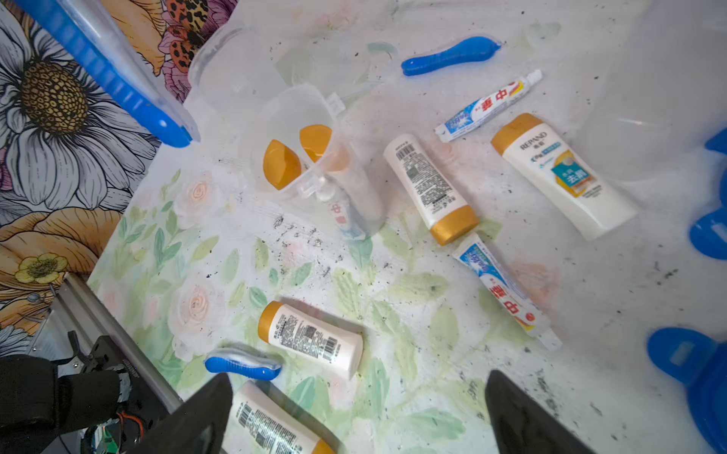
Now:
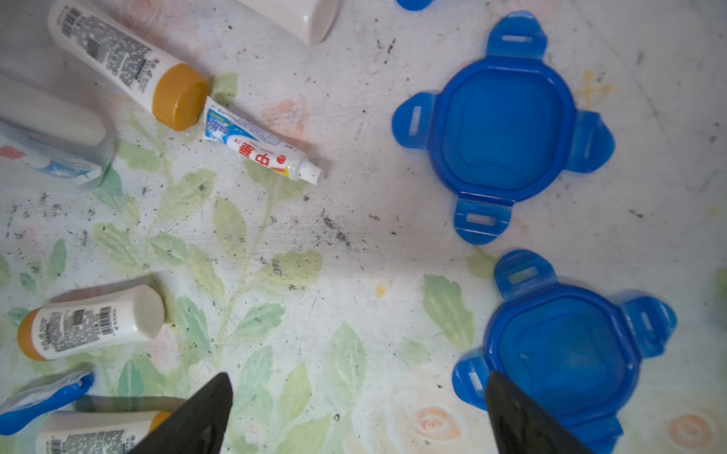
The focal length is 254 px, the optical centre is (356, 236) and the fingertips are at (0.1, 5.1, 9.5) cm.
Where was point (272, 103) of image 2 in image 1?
[525, 260]
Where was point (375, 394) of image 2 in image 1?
out of view
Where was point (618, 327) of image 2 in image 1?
out of view
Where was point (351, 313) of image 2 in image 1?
out of view
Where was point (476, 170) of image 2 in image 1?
out of view
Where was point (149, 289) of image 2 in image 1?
[361, 341]
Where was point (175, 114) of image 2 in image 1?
[449, 237]
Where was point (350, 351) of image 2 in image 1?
out of view
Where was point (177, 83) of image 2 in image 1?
[462, 219]
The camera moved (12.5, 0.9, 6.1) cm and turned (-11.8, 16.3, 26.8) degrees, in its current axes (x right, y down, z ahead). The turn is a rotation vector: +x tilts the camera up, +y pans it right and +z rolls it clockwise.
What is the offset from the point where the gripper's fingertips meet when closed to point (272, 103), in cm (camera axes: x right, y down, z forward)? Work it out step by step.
In image 1: (525, 260)
Lens distortion: small
With the camera's turn undone = (525, 260) rotated by (11.8, -16.3, -26.8) degrees = (423, 154)
Parallax in x = 423 − 272 = 151 px
Pixels from centre = 423 − 356 = 67 px
Depth = (focal length × move right − pixels from centre × move ahead) ÷ parallax = (254 × 12.5 − 67 × 6.1) ÷ 151 = (3175 − 408.7) ÷ 151 = 2766.3 ÷ 151 = 18.3 cm
Right of the camera ≈ -6.1 cm
Down from the camera ≈ -9.0 cm
From the fingertips = (right, down, depth) − fingertips = (-6.1, -9.0, 18.3) − (0.1, 5.1, 9.5) = (-6.2, -14.1, 8.8) cm
Between the fingers? no
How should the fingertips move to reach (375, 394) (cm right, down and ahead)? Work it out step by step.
In image 1: out of view, so can't triangulate
Depth ≈ 18.4 cm
Right of the camera ≈ 1.4 cm
Down from the camera ≈ 10.6 cm
From the fingertips = (right, down, depth) − fingertips = (1.4, 10.6, 18.4) − (0.1, 5.1, 9.5) = (1.3, 5.5, 8.9) cm
Between the fingers? no
